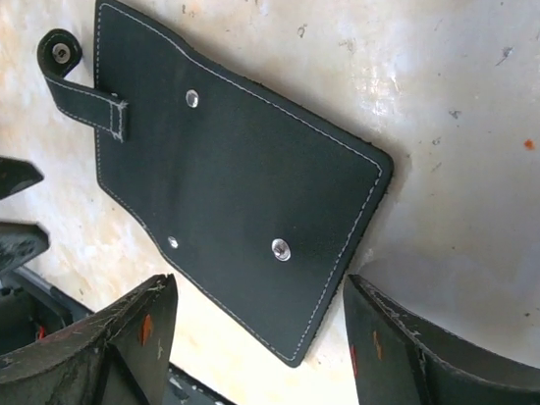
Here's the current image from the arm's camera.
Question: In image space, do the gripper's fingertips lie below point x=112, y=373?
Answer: no

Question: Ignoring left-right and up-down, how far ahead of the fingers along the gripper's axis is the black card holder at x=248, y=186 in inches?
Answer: 1.3 inches

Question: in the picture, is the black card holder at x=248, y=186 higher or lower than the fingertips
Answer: higher

